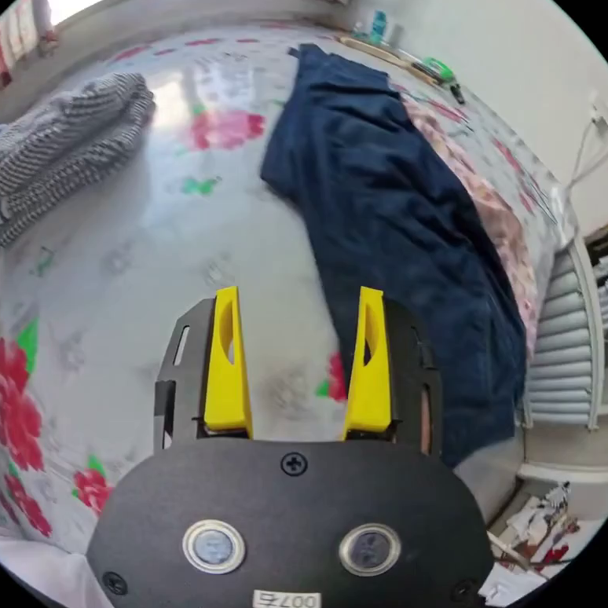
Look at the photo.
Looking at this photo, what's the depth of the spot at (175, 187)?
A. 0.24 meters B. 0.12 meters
A.
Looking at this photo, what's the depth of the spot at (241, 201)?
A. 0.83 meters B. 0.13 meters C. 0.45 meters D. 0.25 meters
D.
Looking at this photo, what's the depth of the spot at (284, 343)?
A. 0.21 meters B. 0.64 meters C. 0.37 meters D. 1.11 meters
A.
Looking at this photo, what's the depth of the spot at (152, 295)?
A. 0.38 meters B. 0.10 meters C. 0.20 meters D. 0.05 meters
C.
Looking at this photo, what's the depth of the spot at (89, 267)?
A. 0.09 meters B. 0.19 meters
B.
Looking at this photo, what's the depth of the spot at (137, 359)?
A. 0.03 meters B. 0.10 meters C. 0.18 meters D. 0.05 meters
C.
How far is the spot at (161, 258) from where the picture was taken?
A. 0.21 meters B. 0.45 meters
A.
